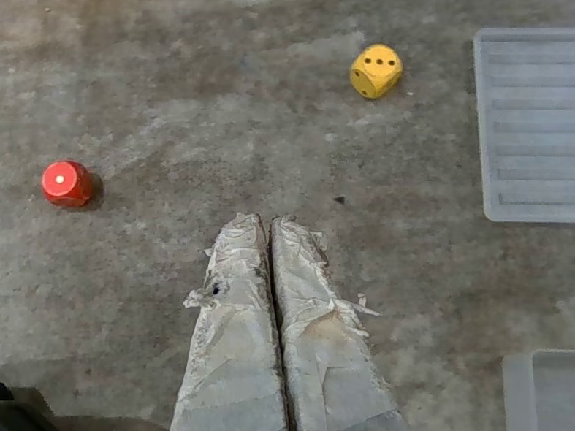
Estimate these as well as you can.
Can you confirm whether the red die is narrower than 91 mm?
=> yep
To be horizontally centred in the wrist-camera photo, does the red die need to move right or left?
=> right
